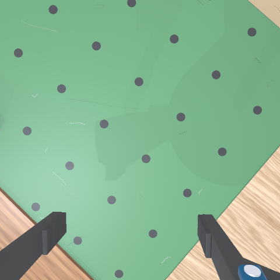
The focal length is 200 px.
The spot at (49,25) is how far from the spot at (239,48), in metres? Somewhere around 0.141 meters.
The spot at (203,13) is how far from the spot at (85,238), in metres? That's roughly 0.190 meters.
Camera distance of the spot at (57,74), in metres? The spot at (57,74) sits about 0.156 meters away.
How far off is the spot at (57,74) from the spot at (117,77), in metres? That's roughly 0.044 meters.
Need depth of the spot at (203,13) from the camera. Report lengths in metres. Maybe 0.148 meters.
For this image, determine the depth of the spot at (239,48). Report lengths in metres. The depth is 0.147 meters.
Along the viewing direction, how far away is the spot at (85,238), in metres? Somewhere near 0.159 meters.
